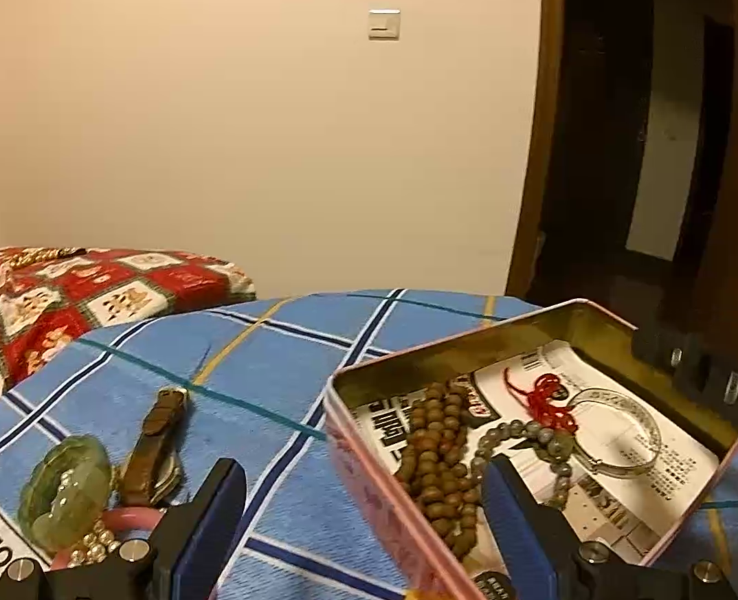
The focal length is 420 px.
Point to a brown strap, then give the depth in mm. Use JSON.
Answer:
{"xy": [157, 439], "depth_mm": 186}

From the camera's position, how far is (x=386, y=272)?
4.527 ft

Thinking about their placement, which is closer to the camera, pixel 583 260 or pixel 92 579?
pixel 92 579

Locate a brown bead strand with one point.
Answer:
(437, 467)

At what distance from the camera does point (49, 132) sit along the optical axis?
53.74 inches

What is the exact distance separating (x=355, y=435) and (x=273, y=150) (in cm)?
127.1

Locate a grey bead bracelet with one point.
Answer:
[530, 436]

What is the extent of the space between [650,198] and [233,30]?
2755mm

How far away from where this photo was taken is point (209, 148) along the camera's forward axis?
130.4 cm

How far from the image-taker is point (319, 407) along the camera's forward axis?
0.774 feet

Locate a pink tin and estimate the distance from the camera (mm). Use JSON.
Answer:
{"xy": [399, 542], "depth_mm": 141}

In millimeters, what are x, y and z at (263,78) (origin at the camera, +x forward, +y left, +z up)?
(1179, 323, 711)

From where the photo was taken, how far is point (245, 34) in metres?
1.12

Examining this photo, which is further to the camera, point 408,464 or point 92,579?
point 408,464

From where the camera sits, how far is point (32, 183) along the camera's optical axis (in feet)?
4.89

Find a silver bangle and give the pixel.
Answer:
[622, 432]

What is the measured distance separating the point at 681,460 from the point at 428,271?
1.18m

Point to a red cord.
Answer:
[554,398]

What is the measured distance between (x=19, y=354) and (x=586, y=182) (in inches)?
118.00

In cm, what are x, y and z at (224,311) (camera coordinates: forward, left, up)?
(31.8, 11.3, -0.7)

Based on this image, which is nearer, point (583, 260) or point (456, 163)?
point (456, 163)

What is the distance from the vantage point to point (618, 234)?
2633 millimetres

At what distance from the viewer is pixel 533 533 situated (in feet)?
0.25
